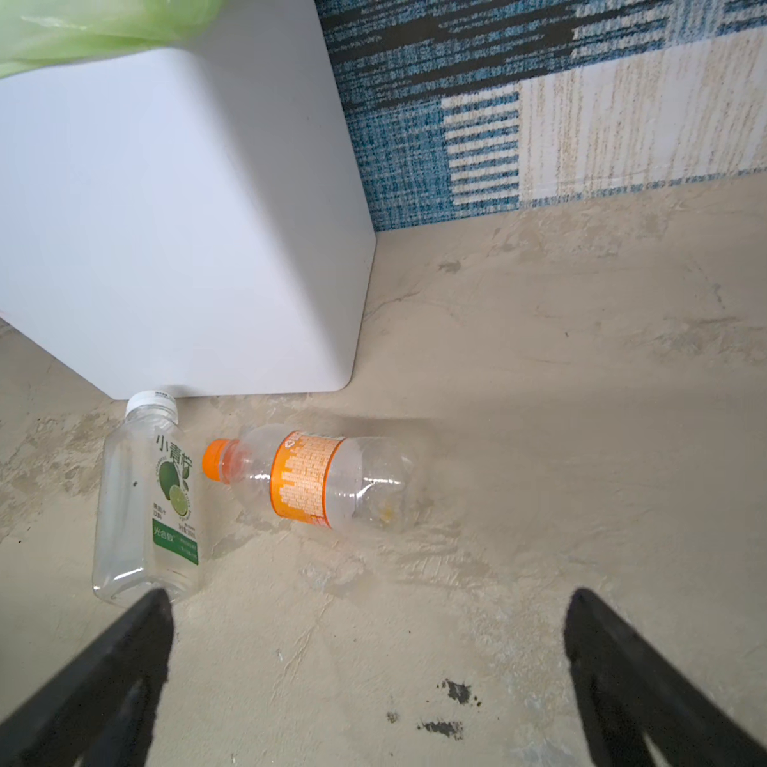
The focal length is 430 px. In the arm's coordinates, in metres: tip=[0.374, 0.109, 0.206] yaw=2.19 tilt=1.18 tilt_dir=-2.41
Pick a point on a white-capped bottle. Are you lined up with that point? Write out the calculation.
White-capped bottle: at (149, 520)
Where the gripper would land if lowered vertically: (462, 708)
Error right in the picture ≈ -0.183 m
Error up in the picture ≈ 0.096 m
Picture right, in the arm's axes = (cos(yaw), sin(yaw)) = (cos(2.19), sin(2.19)) = (-0.580, 0.814)
Picture up, in the arm's axes = (-sin(yaw), cos(yaw)) = (-0.814, -0.580)
Move = error right * picture right + error up * picture up = -0.183 * (-0.580, 0.814) + 0.096 * (-0.814, -0.580) = (0.028, -0.205) m
Target = tip + move = (0.374, 0.109) + (0.028, -0.205) = (0.402, -0.096) m
Length of the move = sqrt(0.028^2 + (-0.205)^2) = 0.207 m
Lined up (within 0.02 m)? 0.207 >= 0.02, so no
